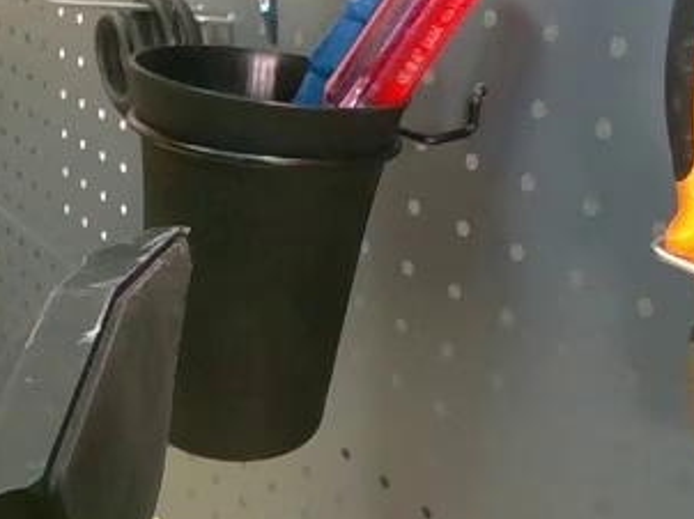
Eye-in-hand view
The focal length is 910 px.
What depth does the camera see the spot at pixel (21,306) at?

658 millimeters

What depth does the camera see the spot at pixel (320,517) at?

425 millimeters

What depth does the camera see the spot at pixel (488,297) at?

319 millimeters

